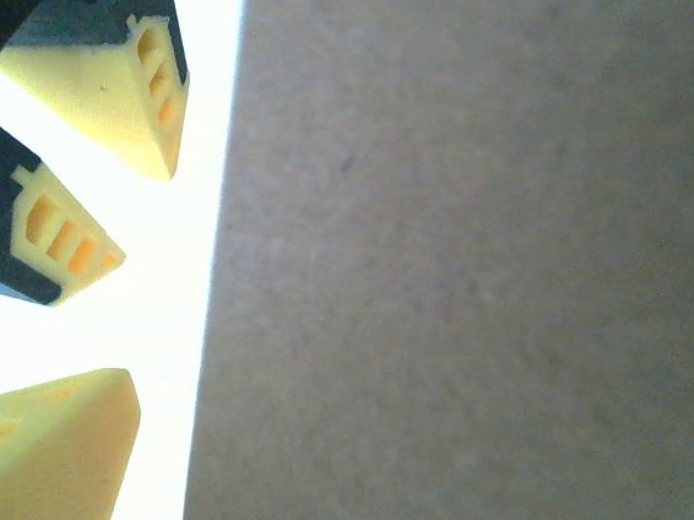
Query: Find the distance between point [182, 337] and the camera. Use m. Just the number.
Result: 0.273
Query: How far back from the lens is point [114, 424] in m? Just the number.
Result: 0.088
Query: how far away is point [23, 508] from the camera in this shot
Use m. Just the number.
Result: 0.065
Query: Length of the straight line joining point [63, 64] and point [114, 424] in m? Just the number.
Result: 0.098
